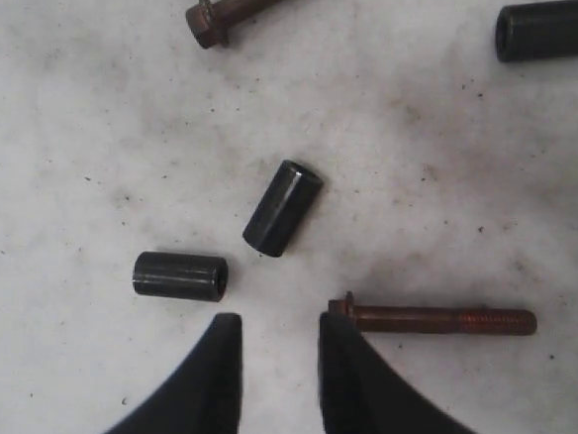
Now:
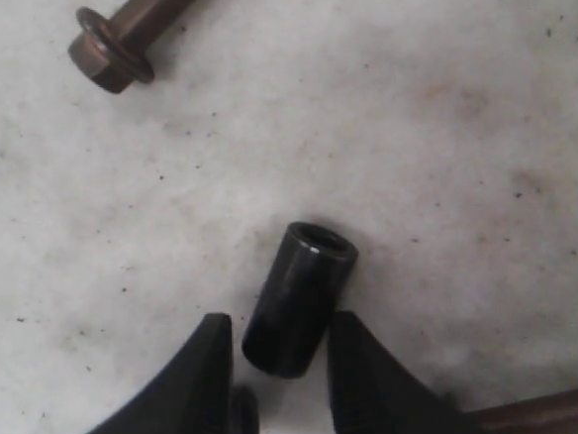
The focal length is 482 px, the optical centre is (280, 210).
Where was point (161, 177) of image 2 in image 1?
[212, 110]
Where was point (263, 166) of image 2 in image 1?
[278, 120]
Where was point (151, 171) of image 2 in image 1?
[207, 104]
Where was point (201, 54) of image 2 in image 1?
[261, 40]
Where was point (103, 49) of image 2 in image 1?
[208, 18]
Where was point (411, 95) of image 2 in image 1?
[378, 102]
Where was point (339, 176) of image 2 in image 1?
[323, 139]
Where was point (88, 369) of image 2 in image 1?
[123, 223]
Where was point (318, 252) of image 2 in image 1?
[301, 175]
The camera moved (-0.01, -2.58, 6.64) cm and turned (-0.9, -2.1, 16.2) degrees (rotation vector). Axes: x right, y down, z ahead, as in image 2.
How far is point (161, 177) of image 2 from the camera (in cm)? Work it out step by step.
In image 1: (212, 110)
Lens distortion: small
With the camera's turn undone = (212, 110) rotated by (0.9, 2.1, -16.2) degrees = (203, 123)
Disparity in y = 123 − 177 = -54 px
Pixels from centre = 123 − 210 = -87 px
Depth = (focal length × move down − pixels from centre × move ahead) / disparity = (482 × (-2.58) − (-87) × 6.64) / (-54) = (-1243.56 − (-577.68)) / (-54) = -665.88 / (-54) = 12.3 cm
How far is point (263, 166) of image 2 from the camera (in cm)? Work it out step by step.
In image 1: (278, 120)
Lens distortion: small
With the camera's turn undone = (278, 120) rotated by (0.9, 2.1, -16.2) degrees = (269, 114)
Disparity in y = 114 − 166 = -52 px
Pixels from centre = 114 − 210 = -96 px
Depth = (focal length × move down − pixels from centre × move ahead) / disparity = (482 × (-2.58) − (-96) × 6.64) / (-52) = (-1243.56 − (-637.44)) / (-52) = -606.12 / (-52) = 11.7 cm
